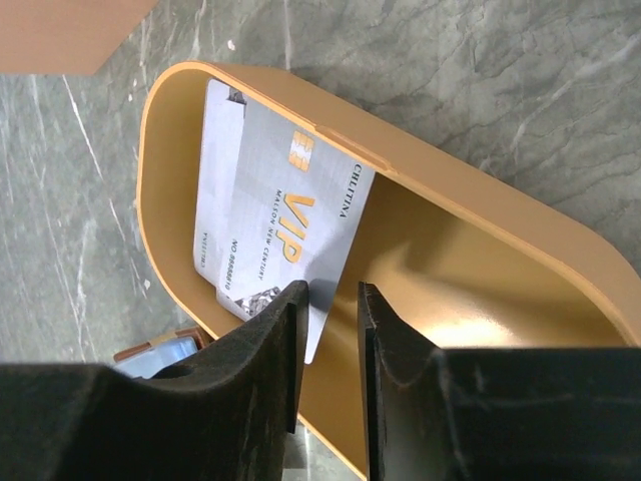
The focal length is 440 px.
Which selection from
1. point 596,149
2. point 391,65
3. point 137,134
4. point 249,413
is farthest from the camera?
point 137,134

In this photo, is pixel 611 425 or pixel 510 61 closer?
pixel 611 425

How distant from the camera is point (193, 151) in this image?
189 millimetres

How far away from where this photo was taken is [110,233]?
319 mm

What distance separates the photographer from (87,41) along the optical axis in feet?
0.767

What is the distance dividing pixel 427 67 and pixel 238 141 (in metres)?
0.068

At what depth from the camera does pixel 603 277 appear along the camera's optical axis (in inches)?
3.58

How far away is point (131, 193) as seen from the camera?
0.931 feet

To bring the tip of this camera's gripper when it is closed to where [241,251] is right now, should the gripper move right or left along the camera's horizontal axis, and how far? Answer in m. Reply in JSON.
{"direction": "left", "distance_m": 0.034}

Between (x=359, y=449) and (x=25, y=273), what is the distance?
0.453 m

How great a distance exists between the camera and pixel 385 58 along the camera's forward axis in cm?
14.7

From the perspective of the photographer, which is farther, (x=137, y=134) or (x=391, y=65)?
(x=137, y=134)

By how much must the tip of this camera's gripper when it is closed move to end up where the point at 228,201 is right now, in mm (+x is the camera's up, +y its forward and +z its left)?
(33, 18, 39)

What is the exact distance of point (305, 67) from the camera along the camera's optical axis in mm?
170

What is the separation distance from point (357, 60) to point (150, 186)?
100mm

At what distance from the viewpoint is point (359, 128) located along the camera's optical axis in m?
0.127

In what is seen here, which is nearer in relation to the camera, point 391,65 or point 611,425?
point 611,425

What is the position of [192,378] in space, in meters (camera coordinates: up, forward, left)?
(-0.022, 0.071, 0.020)

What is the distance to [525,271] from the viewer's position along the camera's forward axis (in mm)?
131

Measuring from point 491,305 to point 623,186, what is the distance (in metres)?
0.053

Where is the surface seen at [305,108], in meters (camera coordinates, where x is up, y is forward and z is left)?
(0.039, 0.129, 0.004)

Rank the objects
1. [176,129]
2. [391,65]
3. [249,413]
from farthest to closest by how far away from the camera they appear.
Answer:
[176,129] > [391,65] > [249,413]

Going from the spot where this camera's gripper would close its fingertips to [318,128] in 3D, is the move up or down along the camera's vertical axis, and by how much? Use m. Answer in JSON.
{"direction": "up", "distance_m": 0.048}

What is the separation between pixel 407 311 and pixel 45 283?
1.331ft

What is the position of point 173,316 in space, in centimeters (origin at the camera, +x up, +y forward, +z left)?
(-5.0, 29.2, 9.6)

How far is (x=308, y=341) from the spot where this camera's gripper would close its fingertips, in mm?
22
